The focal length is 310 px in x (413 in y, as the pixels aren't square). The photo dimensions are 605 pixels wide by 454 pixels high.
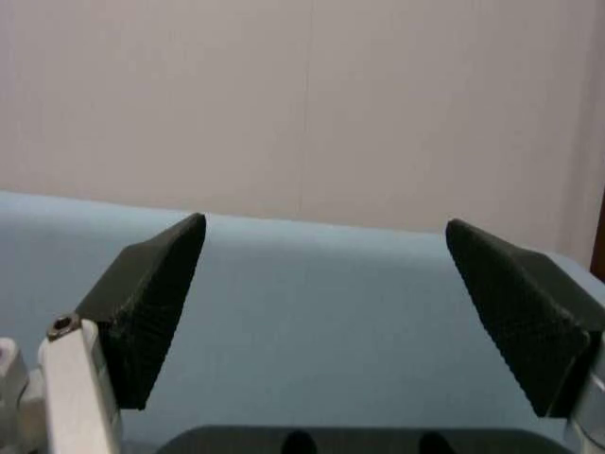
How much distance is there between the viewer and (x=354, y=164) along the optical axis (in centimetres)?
81.6

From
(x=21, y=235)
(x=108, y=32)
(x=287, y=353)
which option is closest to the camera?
(x=21, y=235)

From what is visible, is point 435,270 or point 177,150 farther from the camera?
point 177,150

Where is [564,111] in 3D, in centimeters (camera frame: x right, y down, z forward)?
(69.6, -23.2, 79.8)

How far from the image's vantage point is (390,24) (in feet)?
2.512

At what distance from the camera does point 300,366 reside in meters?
0.457

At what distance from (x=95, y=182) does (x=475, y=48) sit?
39.16 inches

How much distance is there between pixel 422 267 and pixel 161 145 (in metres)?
0.673

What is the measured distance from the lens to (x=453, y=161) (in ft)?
2.675

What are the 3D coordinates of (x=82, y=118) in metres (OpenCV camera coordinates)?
(-0.529, -0.201, 0.739)

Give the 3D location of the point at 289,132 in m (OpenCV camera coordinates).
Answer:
(-0.027, -0.187, 0.798)

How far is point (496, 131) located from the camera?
2.641 feet

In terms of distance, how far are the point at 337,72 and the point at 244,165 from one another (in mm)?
298

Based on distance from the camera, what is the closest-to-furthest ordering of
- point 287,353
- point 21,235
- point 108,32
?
point 21,235
point 287,353
point 108,32

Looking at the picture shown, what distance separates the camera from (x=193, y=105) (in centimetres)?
76.6

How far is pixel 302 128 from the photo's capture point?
798 millimetres

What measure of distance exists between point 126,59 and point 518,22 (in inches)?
38.29

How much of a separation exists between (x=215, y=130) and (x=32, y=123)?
43.7cm

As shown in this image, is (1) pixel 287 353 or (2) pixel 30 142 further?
(2) pixel 30 142

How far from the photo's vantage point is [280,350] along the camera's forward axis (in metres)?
0.466

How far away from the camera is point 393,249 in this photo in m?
0.337

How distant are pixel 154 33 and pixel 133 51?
6.0 cm
